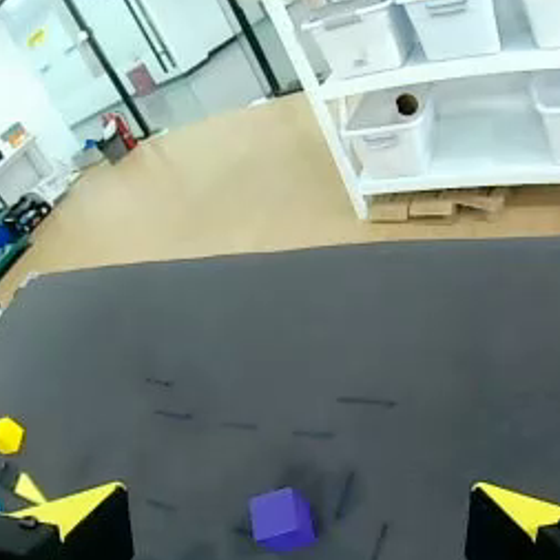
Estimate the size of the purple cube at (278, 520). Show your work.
Real span ≈ 3.5 cm
Edges: (253, 526), (310, 513)
Apparent span = sqrt((310 - 253)^2 + (526 - 513)^2) = 58 px
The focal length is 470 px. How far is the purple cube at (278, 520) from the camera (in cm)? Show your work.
Distance from the camera = focal length * real span / apparent span = 470 * 3.5 / 58 = 28.4 cm
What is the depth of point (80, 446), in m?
0.425
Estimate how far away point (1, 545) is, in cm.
6.0
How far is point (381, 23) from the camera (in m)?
1.190
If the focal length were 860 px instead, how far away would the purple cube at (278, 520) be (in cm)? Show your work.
Distance from the camera = focal length * real span / apparent span = 860 * 3.5 / 58 = 51.9 cm
